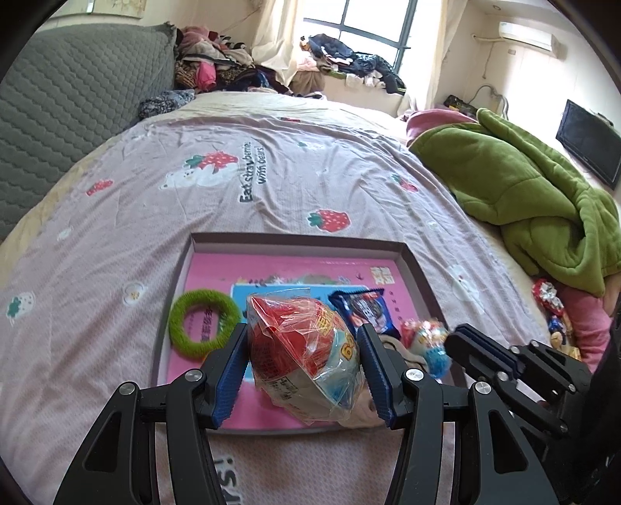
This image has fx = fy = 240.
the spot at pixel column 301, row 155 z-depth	526 mm
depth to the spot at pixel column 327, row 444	167 mm
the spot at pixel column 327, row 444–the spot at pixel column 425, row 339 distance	133 mm
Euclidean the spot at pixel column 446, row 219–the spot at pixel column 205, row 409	555 mm
